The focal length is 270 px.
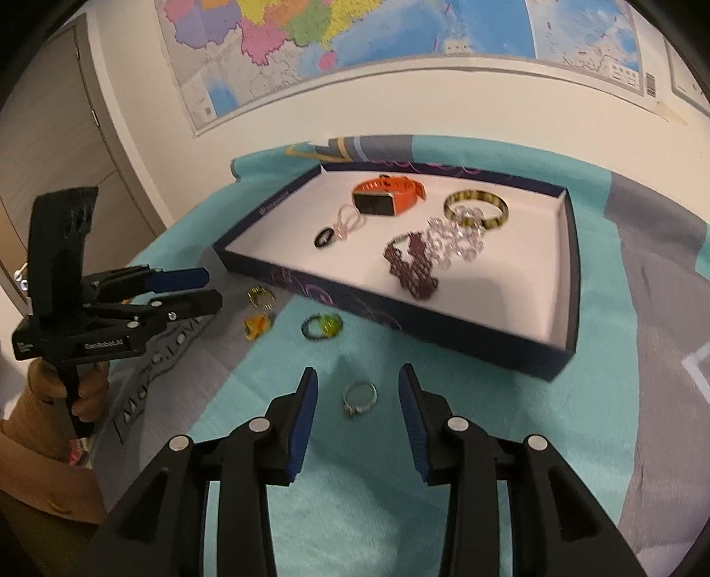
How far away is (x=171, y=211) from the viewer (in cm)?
108.2

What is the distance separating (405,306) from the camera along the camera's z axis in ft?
0.458

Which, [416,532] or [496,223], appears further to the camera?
[496,223]

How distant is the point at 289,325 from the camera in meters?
0.189

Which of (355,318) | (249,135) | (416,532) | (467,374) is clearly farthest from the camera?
(249,135)

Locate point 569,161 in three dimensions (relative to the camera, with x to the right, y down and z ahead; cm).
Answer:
(23.8, -16.3, 20.2)

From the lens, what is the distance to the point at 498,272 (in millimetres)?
175

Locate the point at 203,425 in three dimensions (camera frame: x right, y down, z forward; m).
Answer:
(-0.102, 0.079, 0.147)

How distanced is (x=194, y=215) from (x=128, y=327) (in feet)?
1.338

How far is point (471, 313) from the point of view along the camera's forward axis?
159mm

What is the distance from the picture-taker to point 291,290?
0.673 ft

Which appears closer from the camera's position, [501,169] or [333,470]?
[333,470]

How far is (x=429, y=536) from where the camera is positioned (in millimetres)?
85

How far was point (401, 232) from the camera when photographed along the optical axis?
8.94 inches

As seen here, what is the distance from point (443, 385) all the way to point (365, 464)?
0.057 metres

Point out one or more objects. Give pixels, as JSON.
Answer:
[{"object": "large coloured map", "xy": [355, 40]}, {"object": "grey-brown door", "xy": [53, 147]}]

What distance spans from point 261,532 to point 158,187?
4.912ft

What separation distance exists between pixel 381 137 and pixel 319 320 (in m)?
0.288
